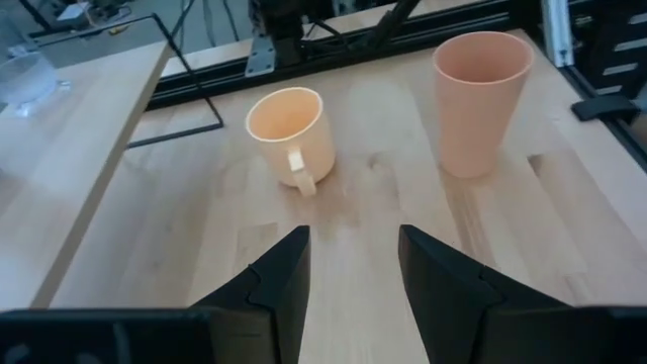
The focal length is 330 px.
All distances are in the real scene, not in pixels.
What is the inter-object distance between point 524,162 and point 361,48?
304 mm

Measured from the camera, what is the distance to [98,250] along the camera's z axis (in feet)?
1.367

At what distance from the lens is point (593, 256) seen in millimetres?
277

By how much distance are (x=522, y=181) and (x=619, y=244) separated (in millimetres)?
94

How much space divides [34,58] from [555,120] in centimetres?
60.2

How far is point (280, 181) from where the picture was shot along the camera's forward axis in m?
0.403

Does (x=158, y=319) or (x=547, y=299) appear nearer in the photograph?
(x=158, y=319)

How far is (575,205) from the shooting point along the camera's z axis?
0.308 m

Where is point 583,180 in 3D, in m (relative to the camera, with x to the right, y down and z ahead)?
(0.256, -0.005, 0.321)

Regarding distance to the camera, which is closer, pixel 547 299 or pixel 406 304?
pixel 547 299

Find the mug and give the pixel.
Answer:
(293, 134)

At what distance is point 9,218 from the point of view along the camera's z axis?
0.255 m

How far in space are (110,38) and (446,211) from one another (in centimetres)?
386.9

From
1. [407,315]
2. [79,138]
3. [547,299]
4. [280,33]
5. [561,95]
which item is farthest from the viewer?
[280,33]

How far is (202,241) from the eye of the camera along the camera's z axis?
386 mm

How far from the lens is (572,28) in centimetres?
50.3

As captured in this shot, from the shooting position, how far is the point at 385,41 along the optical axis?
1.690 feet

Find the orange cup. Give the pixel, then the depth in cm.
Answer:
[480, 101], 26.5 cm

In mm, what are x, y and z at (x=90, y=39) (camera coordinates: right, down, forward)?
(-2387, -1471, 3279)
